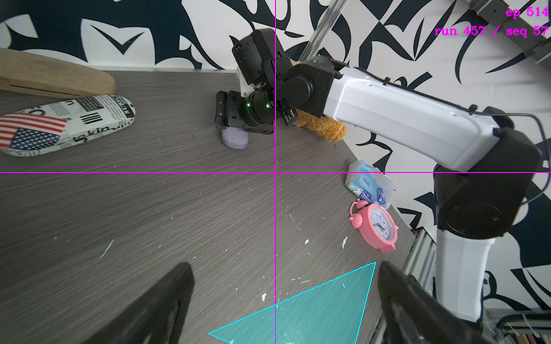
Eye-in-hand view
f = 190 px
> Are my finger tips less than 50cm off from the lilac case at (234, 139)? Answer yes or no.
Yes.
